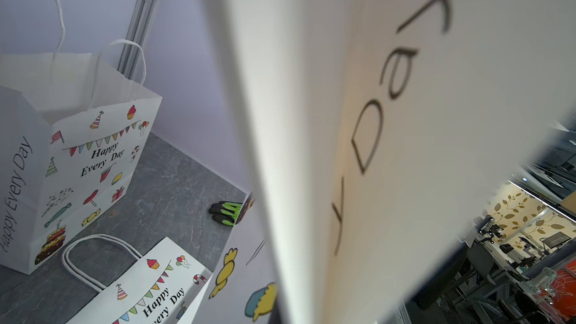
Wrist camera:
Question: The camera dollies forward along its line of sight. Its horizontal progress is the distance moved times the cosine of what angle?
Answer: roughly 25°

